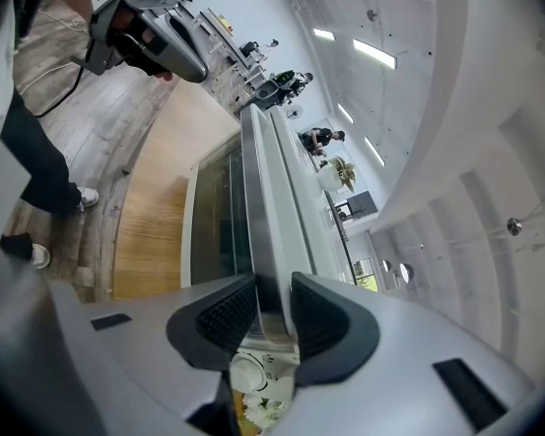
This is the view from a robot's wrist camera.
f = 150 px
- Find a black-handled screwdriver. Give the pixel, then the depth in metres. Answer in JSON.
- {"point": null, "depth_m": null}
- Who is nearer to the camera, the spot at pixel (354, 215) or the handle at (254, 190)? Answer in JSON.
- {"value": "handle at (254, 190)"}
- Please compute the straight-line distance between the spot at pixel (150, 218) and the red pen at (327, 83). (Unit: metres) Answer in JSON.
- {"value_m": null}
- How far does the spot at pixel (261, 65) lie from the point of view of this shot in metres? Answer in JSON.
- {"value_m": 3.47}
